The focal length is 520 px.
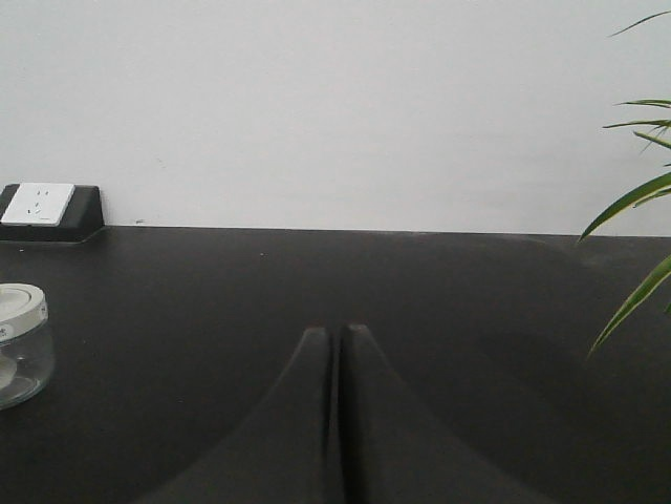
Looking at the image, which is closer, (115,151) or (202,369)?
(202,369)

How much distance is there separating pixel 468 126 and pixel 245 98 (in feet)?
1.156

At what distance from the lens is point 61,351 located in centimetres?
49.1

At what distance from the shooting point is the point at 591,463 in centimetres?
37.1

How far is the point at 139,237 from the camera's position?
80.4 cm

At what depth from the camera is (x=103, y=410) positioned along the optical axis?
40.9 centimetres

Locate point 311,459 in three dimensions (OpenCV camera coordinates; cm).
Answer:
(-0.4, 2.9, 6.7)

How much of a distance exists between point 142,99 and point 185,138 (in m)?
0.085

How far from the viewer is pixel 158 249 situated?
75.6 centimetres

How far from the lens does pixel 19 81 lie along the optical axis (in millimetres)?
790

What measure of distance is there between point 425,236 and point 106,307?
0.489 m

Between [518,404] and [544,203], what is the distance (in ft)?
1.697

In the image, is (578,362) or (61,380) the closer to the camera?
(61,380)

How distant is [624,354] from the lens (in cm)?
51.7

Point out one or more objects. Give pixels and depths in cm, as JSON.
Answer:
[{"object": "jar", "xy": [19, 340], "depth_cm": 39.1}]

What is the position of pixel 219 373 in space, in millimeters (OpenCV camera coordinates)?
(-109, 124, 462)

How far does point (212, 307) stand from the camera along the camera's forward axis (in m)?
0.583

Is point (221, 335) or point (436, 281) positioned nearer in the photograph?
point (221, 335)
